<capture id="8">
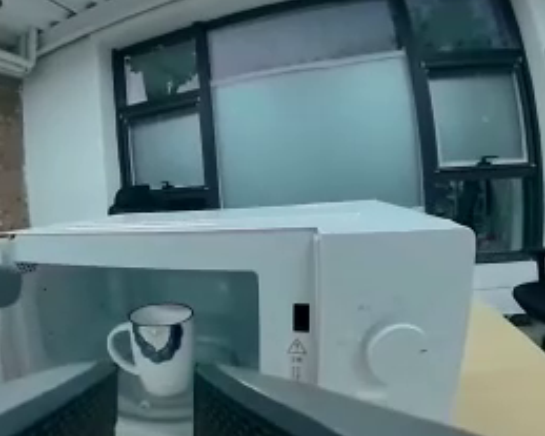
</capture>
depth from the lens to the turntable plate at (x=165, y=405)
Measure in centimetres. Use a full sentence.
The camera sees the turntable plate at (x=165, y=405) at a depth of 32 centimeters.

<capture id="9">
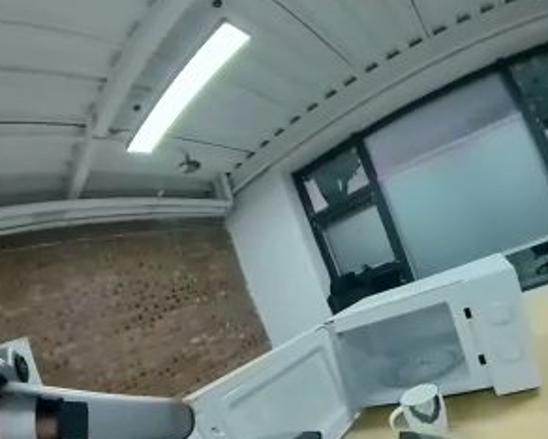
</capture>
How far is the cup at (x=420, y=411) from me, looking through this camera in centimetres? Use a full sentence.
From the lens, the cup at (x=420, y=411) is about 35 centimeters away.

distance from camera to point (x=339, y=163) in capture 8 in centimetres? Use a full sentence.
Along the camera's viewing axis, point (x=339, y=163) in capture 8 is 256 centimeters out.

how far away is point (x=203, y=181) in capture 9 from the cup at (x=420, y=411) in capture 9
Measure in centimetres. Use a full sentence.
From the cup at (x=420, y=411) in capture 9 to point (x=203, y=181) in capture 9 it is 375 centimeters.

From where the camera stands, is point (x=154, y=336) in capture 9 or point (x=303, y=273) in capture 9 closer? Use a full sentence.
Between point (x=154, y=336) in capture 9 and point (x=303, y=273) in capture 9, the lens is nearest to point (x=154, y=336) in capture 9.

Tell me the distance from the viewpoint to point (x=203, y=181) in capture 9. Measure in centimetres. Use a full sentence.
Looking through the camera, point (x=203, y=181) in capture 9 is about 384 centimeters away.

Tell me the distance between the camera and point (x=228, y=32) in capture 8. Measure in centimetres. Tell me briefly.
Point (x=228, y=32) in capture 8 sits 258 centimeters from the camera.

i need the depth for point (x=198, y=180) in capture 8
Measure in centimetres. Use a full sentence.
From the lens, point (x=198, y=180) in capture 8 is about 276 centimeters away.

